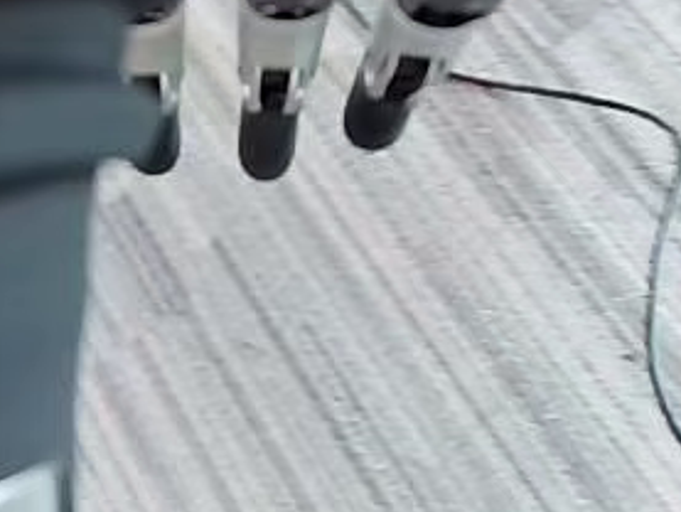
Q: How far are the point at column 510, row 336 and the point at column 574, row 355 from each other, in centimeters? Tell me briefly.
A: Just about 4.5 cm.
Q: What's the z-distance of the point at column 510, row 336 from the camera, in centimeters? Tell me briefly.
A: Close to 60.6 cm.
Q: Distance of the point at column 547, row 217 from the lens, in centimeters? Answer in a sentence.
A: The point at column 547, row 217 sits about 63.2 cm away.
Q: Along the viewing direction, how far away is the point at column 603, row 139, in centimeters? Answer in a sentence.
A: Its depth is about 64.6 cm.
